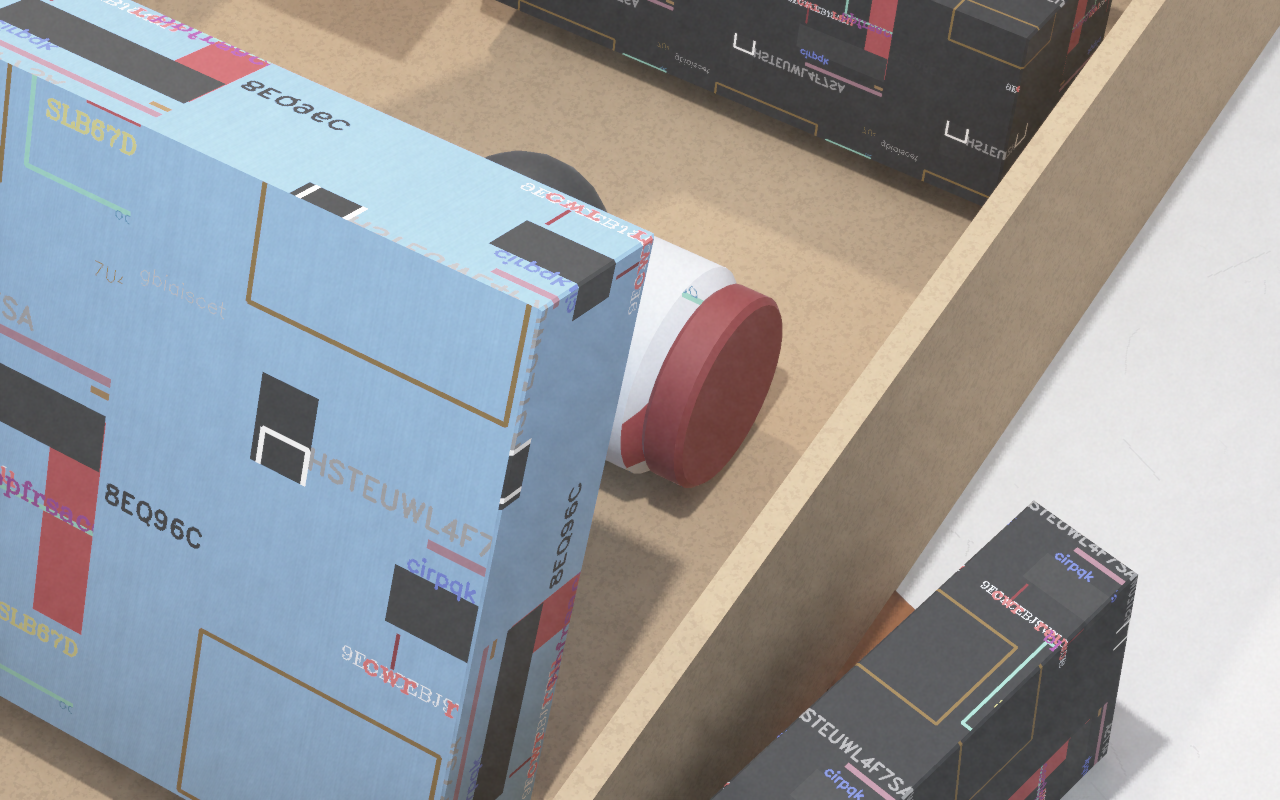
The distance from the camera to pixel (85, 19) is 83.9cm.
A string stretched from pixel (833, 672) to pixel (94, 529) would measure 23.3cm.
Looking at pixel (470, 647) and pixel (833, 672), the one further back is pixel (833, 672).
The distance between the lens and pixel (941, 422) is 91.6cm.
From the camera's viewpoint, the closer of pixel (94, 529) and pixel (975, 160) is pixel (94, 529).
Pixel (500, 355) lies at roughly 75.8cm from the camera.
The segment joining pixel (500, 355) and pixel (975, 160) has a length of 30.6cm.
